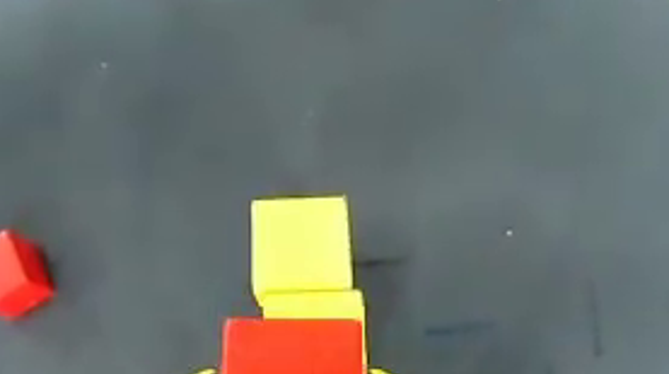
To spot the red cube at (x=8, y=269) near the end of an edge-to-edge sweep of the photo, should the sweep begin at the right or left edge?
right
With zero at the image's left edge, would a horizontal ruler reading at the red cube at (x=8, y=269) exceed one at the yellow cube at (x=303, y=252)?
no
